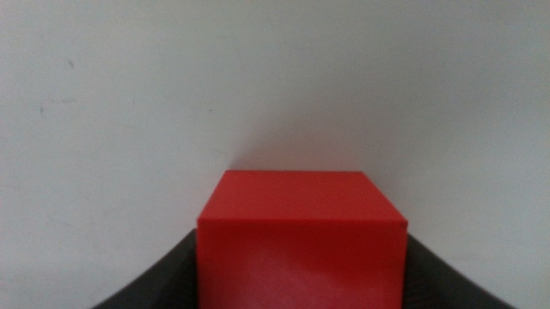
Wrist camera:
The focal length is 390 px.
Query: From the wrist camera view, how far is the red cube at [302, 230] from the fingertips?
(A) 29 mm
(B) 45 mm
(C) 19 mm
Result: A
